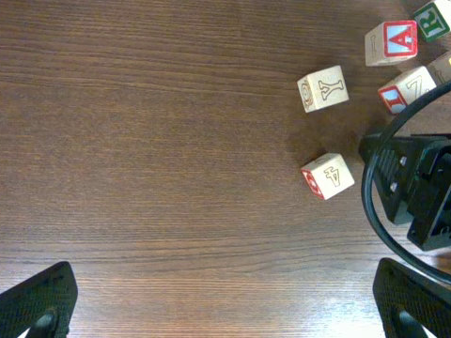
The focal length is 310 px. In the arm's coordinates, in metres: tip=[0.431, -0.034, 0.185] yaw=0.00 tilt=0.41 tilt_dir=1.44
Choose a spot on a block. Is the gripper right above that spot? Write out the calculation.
Block: at (323, 89)
Spot straight below the gripper: (214, 196)
Gap right in the image ≈ 0.091 m
Gap up in the image ≈ 0.095 m
Image right, in the arm's axes = (cos(yaw), sin(yaw)) = (cos(0.00), sin(0.00)) = (1.000, 0.000)
Image up, in the arm's axes = (-sin(yaw), cos(yaw)) = (0.000, 1.000)
Move = gap right × image right + gap up × image up = 0.091 × (1.000, 0.000) + 0.095 × (0.000, 1.000) = (0.091, 0.095) m
Goal = tip + move = (0.431, -0.034) + (0.091, 0.095) = (0.522, 0.061) m
Length of the move = √(0.091² + 0.095²) = 0.132 m
Lined up (within 0.02 m)? 0.132 ≥ 0.02, so no
